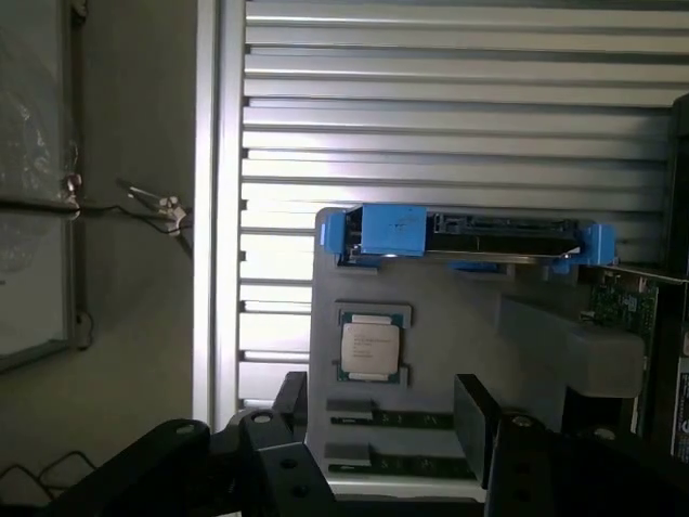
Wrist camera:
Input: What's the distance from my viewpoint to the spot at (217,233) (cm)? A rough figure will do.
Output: 34
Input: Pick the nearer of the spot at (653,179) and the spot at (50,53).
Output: spot at (653,179)
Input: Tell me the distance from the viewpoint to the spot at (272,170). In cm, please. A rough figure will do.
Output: 33
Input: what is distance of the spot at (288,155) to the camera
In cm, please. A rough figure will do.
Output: 33
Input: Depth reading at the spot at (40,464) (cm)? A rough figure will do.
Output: 121
